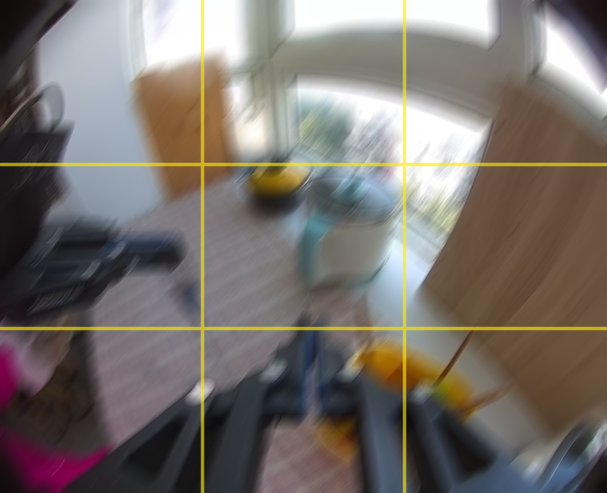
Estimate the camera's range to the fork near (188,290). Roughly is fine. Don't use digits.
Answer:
One hundred seventy-two millimetres.
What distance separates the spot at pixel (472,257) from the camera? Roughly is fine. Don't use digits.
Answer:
Three hundred one millimetres.
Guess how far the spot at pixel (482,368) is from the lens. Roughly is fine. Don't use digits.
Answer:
Two hundred ninety-six millimetres.
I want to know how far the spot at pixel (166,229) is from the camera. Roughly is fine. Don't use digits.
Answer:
Five hundred sixty-four millimetres.
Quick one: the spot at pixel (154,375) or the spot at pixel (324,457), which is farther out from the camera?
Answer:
The spot at pixel (154,375).
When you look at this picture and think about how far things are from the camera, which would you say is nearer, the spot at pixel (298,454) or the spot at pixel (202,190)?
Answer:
The spot at pixel (298,454).
